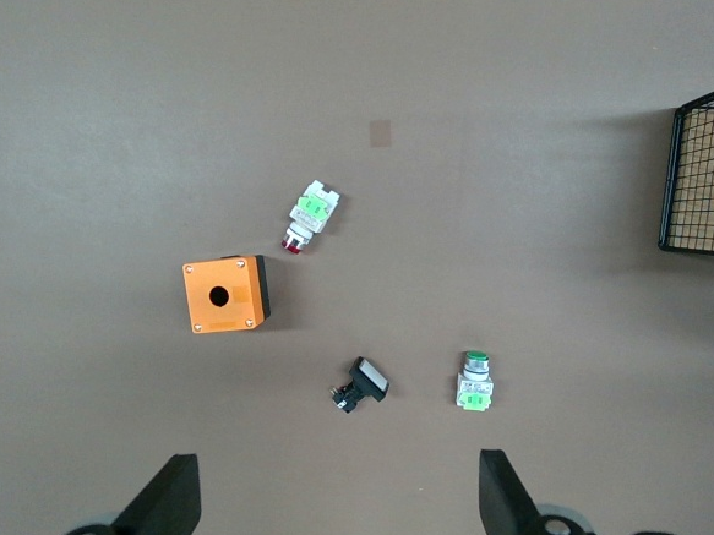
1. Is an orange box in the frame?
yes
2. At which pixel can you see the red button, and how far away, in inches? (Use "absent" if it's out of view.)
(308, 216), 21 inches
3. Camera distance of pixel (581, 194) (inches)? Roughly is fine.
around 21 inches
